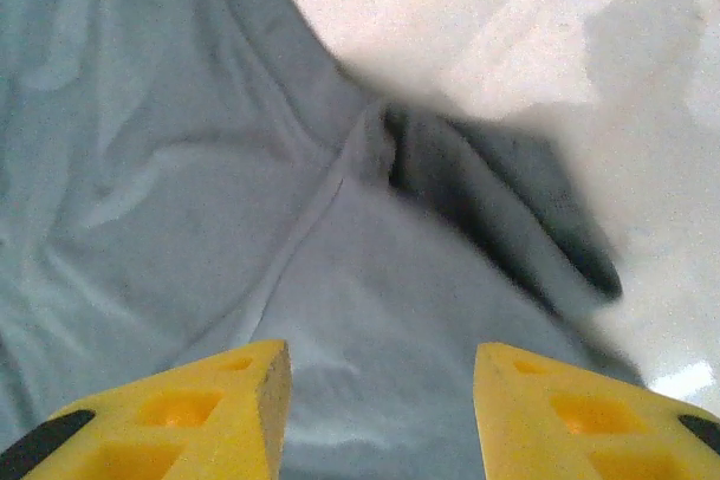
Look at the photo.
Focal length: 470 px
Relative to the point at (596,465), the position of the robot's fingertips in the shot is higher.
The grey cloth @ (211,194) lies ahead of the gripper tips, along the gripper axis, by 13.3 centimeters.
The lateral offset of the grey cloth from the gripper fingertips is 8.3 centimeters to the left.
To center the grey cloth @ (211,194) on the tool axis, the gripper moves 8.3 centimeters to the left and 2.8 centimeters down.
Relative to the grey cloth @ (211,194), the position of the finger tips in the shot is lower.
